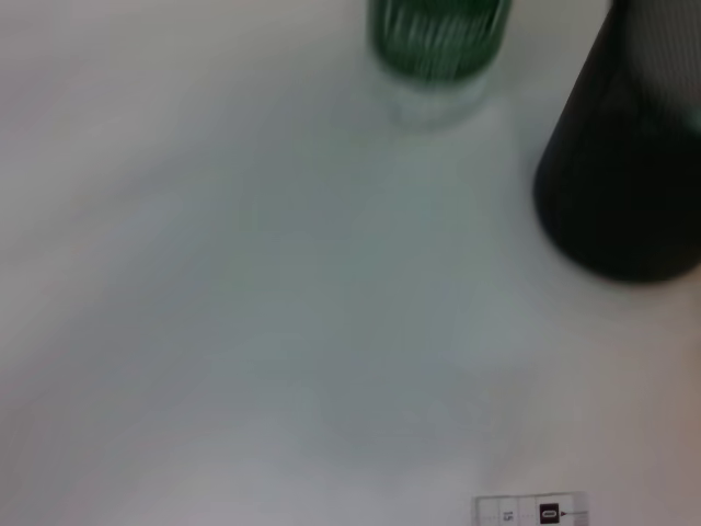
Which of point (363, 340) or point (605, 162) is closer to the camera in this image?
point (605, 162)

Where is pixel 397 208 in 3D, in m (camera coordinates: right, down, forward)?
(0.017, -0.025, 0.295)

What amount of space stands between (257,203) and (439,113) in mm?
95

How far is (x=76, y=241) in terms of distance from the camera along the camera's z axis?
0.291 metres

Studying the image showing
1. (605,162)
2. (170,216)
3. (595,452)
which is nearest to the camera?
(605,162)

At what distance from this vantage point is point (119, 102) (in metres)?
0.316

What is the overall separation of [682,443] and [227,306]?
0.189 m

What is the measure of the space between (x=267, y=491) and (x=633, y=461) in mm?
140

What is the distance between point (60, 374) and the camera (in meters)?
0.270

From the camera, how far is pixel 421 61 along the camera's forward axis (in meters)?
0.263

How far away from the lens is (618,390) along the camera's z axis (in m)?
0.265

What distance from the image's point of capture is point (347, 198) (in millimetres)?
296

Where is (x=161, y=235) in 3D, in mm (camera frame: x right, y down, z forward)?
(-86, -13, 291)

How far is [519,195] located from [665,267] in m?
0.068

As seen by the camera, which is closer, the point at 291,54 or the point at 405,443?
the point at 405,443

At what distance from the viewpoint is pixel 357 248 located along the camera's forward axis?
0.288 m

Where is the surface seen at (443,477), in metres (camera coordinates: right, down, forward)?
(0.033, 0.081, 0.255)

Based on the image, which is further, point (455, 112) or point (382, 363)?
point (455, 112)

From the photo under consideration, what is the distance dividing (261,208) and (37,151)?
108 millimetres

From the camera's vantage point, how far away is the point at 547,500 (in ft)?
0.824

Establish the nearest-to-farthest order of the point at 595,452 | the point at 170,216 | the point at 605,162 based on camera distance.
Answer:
the point at 605,162 → the point at 595,452 → the point at 170,216

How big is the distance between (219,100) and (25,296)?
0.401ft

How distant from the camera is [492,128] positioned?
308 millimetres
